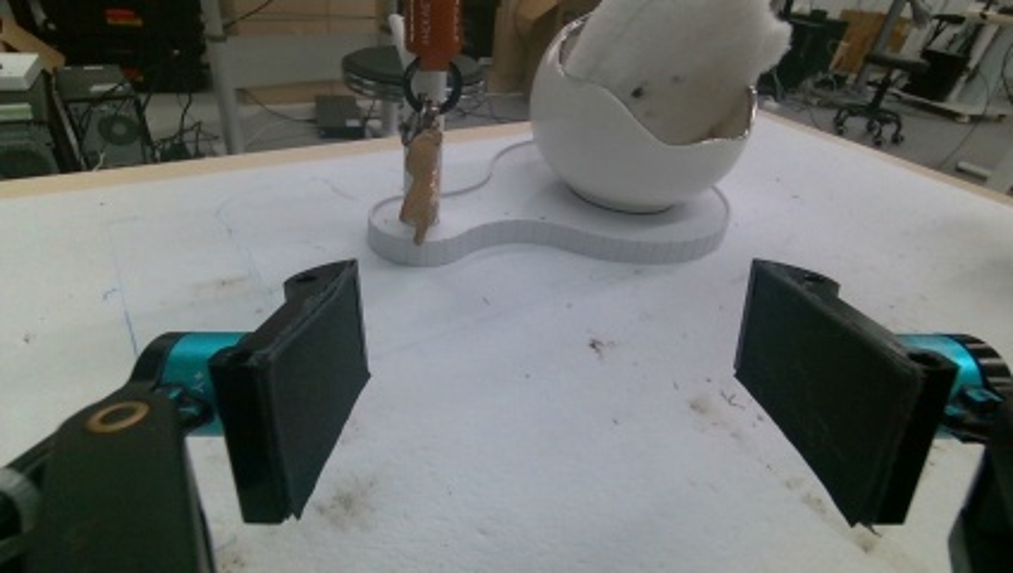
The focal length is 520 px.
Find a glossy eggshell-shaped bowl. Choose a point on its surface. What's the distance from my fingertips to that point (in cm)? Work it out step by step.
Where the fingertips would meet: at (553, 315), depth ≈ 11.2 cm
Glossy eggshell-shaped bowl: at (634, 173), depth ≈ 28.6 cm
Forward = object depth - fingertip depth = 28.6 - 11.2 = 17.4 cm
Right of the fingertips ≈ 6.1 cm
Down from the fingertips ≈ -6.9 cm
Straight-line distance = √(forward² + right² + down²) = √(17.4² + 6.1² + (-6.9)²) = 19.7 cm
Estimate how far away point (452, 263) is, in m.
0.28
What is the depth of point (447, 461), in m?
0.17
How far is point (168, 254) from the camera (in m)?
0.25
